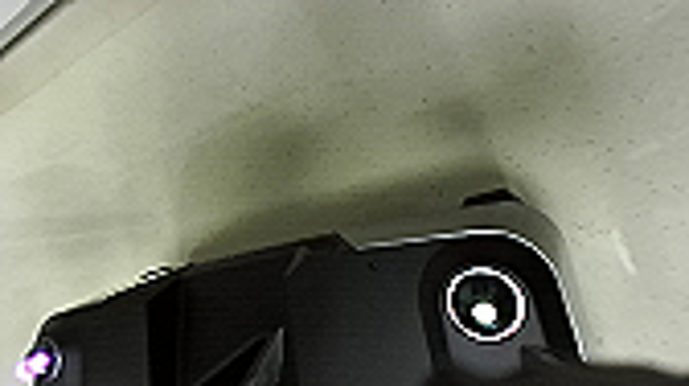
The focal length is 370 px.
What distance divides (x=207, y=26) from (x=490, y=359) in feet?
2.615

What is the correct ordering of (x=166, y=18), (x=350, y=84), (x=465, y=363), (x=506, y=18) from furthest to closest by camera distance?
(x=166, y=18)
(x=350, y=84)
(x=506, y=18)
(x=465, y=363)

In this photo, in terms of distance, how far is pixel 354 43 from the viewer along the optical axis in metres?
0.652

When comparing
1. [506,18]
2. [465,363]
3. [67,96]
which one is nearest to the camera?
[465,363]

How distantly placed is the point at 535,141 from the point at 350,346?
15.89 inches

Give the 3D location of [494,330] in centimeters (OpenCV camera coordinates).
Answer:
(10.9, 10.0, 26.8)

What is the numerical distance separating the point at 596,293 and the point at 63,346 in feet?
2.289

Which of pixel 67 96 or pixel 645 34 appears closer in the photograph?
pixel 645 34

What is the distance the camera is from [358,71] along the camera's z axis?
64.7cm

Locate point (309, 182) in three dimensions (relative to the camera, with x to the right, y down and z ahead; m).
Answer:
(-0.062, -0.019, 0.673)

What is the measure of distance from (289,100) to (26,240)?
0.877 meters

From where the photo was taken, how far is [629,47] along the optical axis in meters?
0.500

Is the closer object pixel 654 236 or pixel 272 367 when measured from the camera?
pixel 272 367

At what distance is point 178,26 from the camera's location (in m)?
0.808

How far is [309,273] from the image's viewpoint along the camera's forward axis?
0.346 m

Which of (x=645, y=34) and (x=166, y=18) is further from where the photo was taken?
(x=166, y=18)

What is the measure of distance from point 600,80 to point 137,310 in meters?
0.671

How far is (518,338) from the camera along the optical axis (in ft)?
0.869

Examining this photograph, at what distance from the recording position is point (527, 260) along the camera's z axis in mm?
269

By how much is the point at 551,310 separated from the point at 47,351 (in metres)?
0.578

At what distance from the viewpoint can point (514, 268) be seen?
0.271 m

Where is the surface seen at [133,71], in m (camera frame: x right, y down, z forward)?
(-0.488, -0.282, 0.858)

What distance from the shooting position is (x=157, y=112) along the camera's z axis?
0.825 meters
